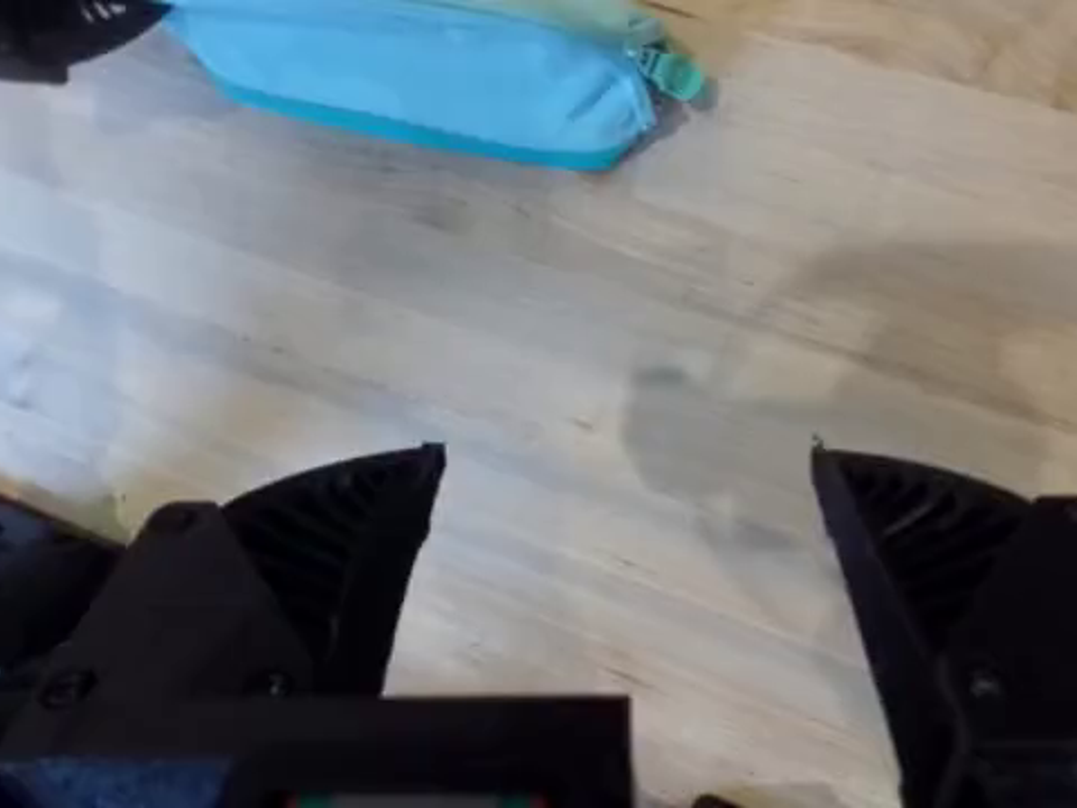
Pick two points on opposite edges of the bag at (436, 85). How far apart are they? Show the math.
Physical size ≈ 23.1 cm
Edges: (221, 85), (707, 85)
Size in the image = 707 - 221 = 486 px
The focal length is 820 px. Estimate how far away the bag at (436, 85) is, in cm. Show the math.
Distance = focal length × physical size / size in the image = 820 × 23.1 / 486 = 39.0 cm
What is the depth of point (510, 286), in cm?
43.1
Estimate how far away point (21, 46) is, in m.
0.33
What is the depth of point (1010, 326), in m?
0.38
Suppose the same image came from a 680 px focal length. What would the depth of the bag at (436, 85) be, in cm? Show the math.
Distance = focal length × physical size / size in the image = 680 × 23.1 / 486 = 32.3 cm
